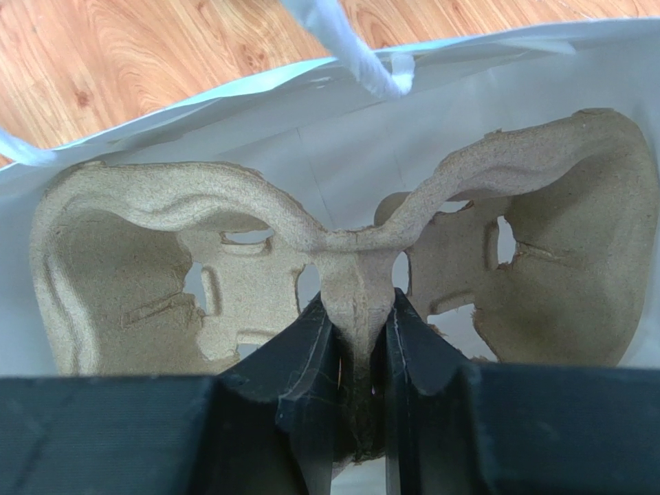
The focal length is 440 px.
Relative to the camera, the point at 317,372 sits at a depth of 3.2in.
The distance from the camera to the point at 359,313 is 4.3in.
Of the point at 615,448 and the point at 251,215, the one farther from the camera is the point at 251,215.
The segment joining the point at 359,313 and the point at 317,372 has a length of 1.1in.
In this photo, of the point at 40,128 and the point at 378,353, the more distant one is the point at 40,128.
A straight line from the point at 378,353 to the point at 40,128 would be 18.1in long.
